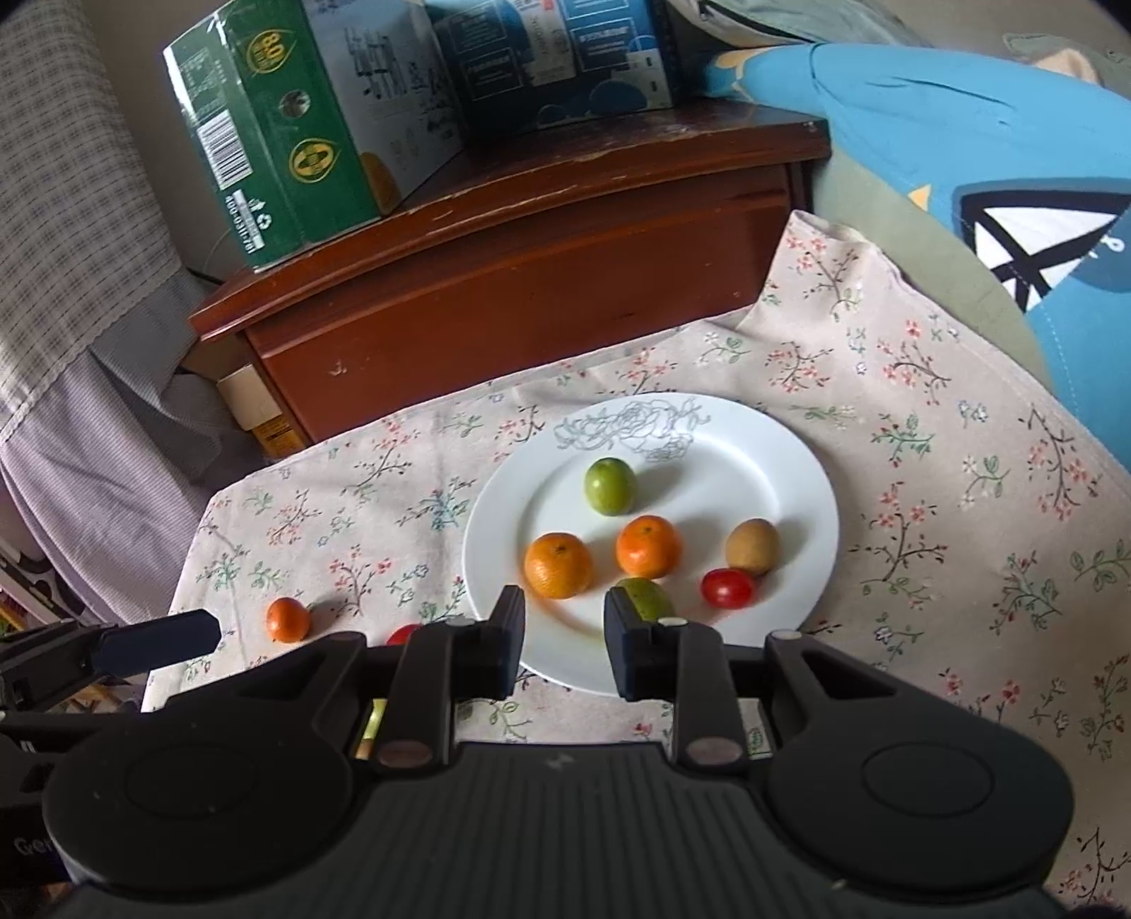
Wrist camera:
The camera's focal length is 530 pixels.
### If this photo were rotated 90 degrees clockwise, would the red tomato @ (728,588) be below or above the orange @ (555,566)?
Below

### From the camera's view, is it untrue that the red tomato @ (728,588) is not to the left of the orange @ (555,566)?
No

